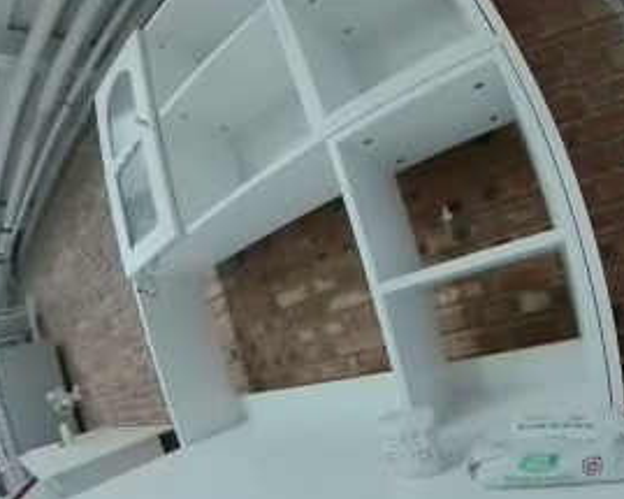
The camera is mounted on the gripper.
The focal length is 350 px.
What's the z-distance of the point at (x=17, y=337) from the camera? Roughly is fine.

approximately 250 centimetres

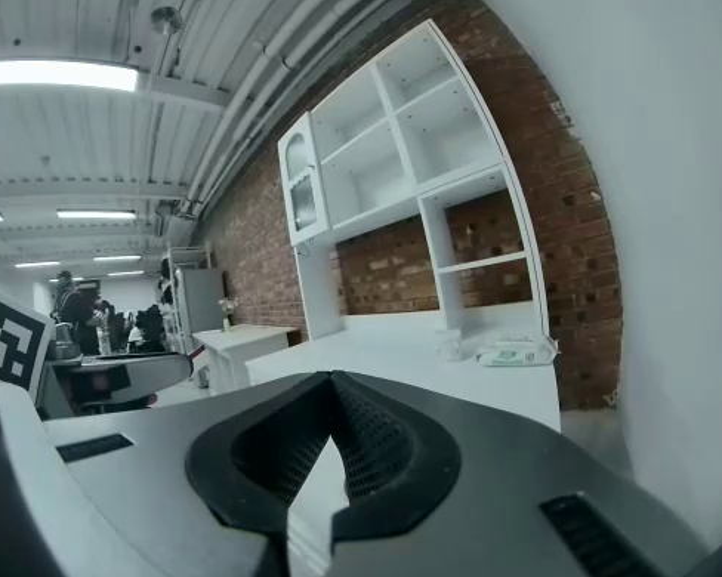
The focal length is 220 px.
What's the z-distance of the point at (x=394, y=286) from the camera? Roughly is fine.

approximately 112 centimetres

